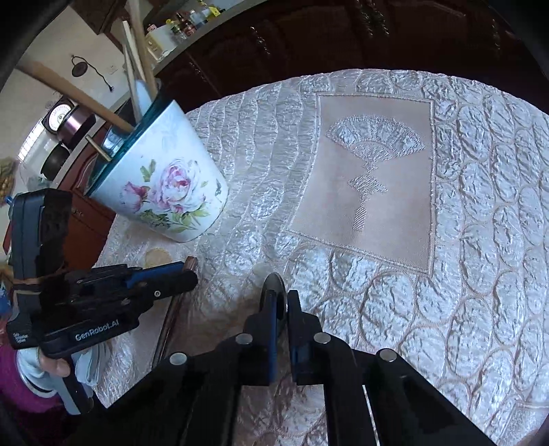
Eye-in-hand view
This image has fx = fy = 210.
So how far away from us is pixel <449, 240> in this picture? It's about 9.5 cm away.
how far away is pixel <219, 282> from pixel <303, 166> roughly 11.5 cm
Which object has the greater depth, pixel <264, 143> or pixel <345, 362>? The more distant is pixel <264, 143>.
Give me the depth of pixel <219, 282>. 15.8 cm or so.
